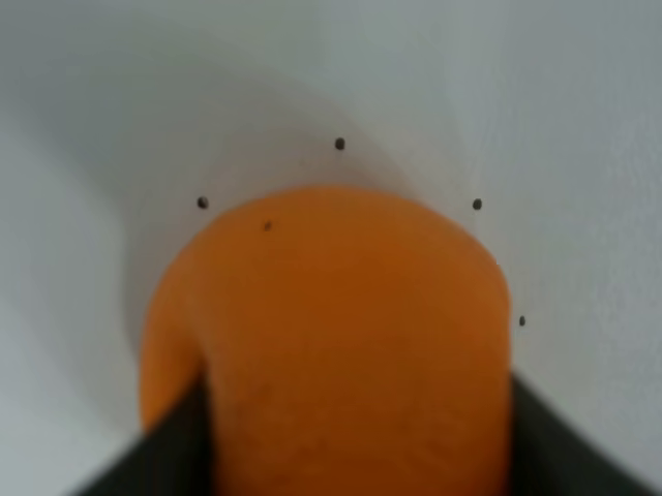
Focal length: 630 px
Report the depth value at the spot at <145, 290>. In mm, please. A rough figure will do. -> Depth: 146 mm.
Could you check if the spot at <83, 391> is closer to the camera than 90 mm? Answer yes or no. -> No
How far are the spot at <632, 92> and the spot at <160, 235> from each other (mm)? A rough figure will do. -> Just about 108 mm.
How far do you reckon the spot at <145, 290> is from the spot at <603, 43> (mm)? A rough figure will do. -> Somewhere around 114 mm.
